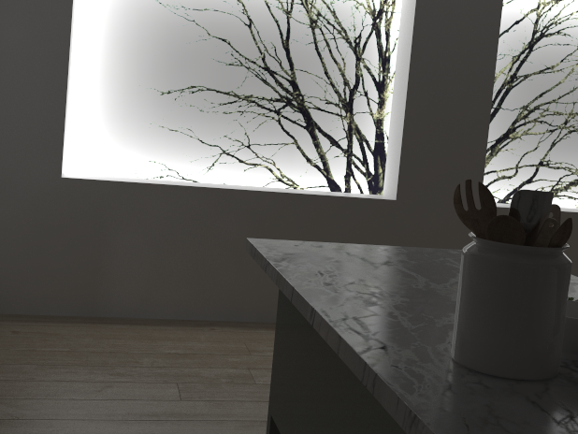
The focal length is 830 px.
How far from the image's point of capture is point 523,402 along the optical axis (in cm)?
119

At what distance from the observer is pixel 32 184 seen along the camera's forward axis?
4.05m

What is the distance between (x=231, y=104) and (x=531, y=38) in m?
1.86

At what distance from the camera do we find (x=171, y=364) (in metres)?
3.54

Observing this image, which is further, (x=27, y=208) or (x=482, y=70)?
(x=482, y=70)

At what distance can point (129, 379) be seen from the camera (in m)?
3.31

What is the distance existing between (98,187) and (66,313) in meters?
0.65

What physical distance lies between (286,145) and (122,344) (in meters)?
1.54

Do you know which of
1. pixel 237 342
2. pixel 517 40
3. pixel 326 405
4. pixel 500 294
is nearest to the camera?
pixel 500 294

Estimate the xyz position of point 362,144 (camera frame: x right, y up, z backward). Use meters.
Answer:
(0.43, 0.42, -4.79)

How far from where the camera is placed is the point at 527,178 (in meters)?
5.05

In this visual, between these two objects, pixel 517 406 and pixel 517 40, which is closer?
pixel 517 406

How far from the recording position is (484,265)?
1.30 meters

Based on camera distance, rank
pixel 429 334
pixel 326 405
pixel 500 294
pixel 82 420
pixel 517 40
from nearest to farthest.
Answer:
pixel 500 294
pixel 429 334
pixel 326 405
pixel 82 420
pixel 517 40

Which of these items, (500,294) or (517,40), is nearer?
(500,294)

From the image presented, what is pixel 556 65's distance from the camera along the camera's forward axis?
16.3 feet

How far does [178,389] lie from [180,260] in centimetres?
111

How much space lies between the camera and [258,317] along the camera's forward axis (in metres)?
4.38

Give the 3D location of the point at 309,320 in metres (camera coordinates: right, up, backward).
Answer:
(0.04, -0.21, -1.68)

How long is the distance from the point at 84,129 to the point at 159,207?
0.67m

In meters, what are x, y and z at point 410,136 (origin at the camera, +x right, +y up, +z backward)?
(0.65, 0.43, -4.42)

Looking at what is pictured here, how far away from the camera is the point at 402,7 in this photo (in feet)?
14.8

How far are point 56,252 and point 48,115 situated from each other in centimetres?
67
